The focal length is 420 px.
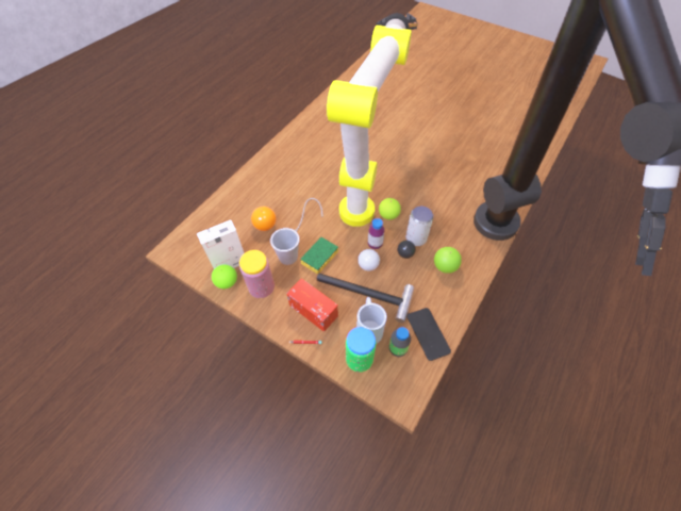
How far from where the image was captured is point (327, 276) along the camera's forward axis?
1219 mm

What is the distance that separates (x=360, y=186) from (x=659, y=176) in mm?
687

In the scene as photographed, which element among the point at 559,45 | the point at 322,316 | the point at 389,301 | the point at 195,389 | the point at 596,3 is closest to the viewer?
the point at 596,3

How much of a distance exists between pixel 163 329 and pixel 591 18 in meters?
1.872

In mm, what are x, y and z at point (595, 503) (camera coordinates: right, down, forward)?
(928, 901, 1524)

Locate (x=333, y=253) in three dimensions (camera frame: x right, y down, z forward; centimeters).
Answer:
(-2.1, -0.5, 126.7)

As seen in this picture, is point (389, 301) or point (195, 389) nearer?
point (389, 301)

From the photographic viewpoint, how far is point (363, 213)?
1333mm

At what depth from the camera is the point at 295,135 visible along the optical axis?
5.203ft

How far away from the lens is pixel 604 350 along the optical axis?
6.029 ft

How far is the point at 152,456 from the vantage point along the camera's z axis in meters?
1.619

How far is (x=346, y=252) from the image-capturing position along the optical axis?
1.293m

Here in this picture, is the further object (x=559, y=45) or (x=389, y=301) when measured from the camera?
(x=389, y=301)

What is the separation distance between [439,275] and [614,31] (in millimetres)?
703

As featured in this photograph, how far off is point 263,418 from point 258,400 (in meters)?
0.077

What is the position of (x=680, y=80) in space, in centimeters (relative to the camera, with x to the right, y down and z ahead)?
(60.0, -30.9, 73.9)

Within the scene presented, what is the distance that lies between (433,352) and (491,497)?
32.34 inches

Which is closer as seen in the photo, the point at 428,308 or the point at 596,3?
the point at 596,3

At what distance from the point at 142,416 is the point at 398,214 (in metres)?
1.316

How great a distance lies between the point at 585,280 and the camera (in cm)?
203.2

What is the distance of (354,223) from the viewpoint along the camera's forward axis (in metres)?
1.329

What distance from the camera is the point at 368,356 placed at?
0.996 meters

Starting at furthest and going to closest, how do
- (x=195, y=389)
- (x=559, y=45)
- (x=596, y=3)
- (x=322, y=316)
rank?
(x=195, y=389)
(x=322, y=316)
(x=559, y=45)
(x=596, y=3)
